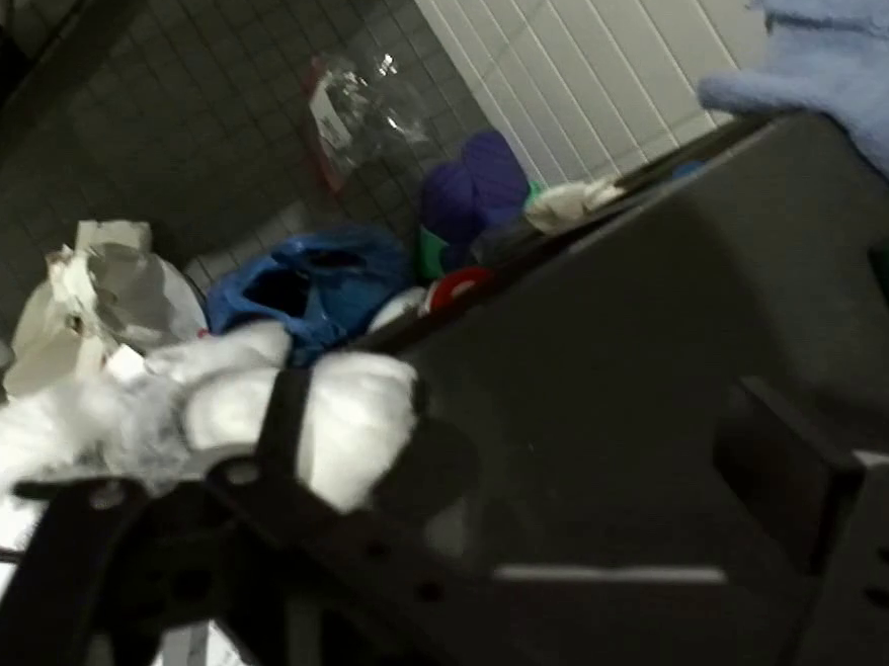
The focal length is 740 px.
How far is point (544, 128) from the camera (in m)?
1.152
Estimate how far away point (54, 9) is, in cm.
117.8
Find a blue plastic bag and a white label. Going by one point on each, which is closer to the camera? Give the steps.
Blue plastic bag: at (324, 279), depth ~ 108.6 cm
White label: at (333, 133), depth ~ 121.4 cm
Comparison: 108.6 < 121.4
Closer to the camera: blue plastic bag
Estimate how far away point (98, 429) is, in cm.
26.3
